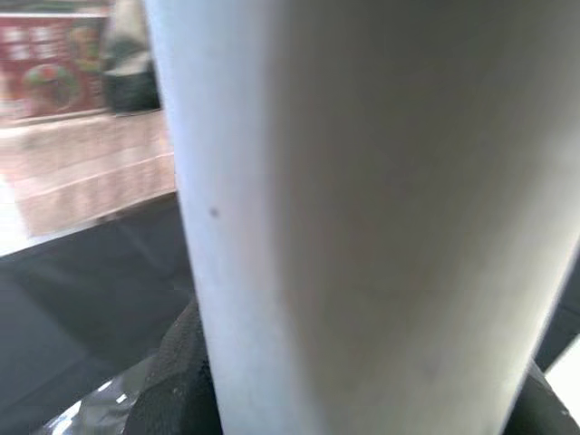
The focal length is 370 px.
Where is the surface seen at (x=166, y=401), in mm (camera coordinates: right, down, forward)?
(-20, 31, 59)

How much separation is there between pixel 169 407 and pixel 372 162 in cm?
4.9

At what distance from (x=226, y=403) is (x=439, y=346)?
0.123 ft

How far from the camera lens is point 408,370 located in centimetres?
5.6

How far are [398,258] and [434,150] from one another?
0.01m

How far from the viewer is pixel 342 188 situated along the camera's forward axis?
0.05m

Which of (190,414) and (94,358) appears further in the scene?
(94,358)

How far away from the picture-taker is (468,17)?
39mm

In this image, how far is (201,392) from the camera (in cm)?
6.2

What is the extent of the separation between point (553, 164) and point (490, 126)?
0.01 meters

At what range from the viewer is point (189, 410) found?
59 millimetres

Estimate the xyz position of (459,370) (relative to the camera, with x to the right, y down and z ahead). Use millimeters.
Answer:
(26, 25, 57)

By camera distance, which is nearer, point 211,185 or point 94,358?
point 211,185

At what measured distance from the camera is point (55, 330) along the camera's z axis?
1.066 feet

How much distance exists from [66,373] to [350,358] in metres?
0.31

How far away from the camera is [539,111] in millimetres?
43

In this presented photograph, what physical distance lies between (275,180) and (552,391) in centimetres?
6.3

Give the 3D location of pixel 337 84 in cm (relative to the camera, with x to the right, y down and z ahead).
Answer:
(0.5, -1.5, 4.2)

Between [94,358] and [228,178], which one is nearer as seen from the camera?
[228,178]

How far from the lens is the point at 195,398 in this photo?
6.1 cm

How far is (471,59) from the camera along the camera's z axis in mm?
40
